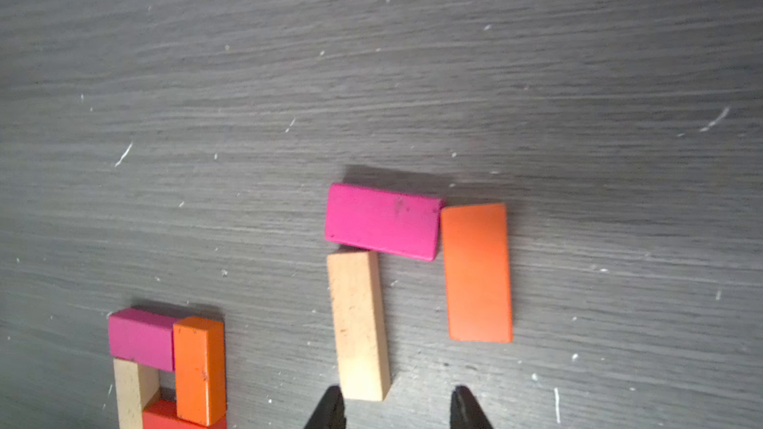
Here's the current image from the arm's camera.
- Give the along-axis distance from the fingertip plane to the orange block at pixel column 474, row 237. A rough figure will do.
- 0.07 metres
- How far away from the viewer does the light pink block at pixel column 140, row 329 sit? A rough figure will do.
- 0.22 metres
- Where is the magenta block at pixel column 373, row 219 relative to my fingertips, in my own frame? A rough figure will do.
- left: 0.02 metres / up: 0.01 metres / forward: 0.08 metres
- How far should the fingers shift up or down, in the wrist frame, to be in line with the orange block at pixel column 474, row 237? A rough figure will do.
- up: 0.01 metres
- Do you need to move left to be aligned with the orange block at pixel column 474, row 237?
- no
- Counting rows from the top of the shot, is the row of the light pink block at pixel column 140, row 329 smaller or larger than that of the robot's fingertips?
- smaller
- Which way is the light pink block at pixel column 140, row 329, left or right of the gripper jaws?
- left
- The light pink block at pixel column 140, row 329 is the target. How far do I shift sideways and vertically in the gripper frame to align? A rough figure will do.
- left: 0.18 metres / down: 0.08 metres
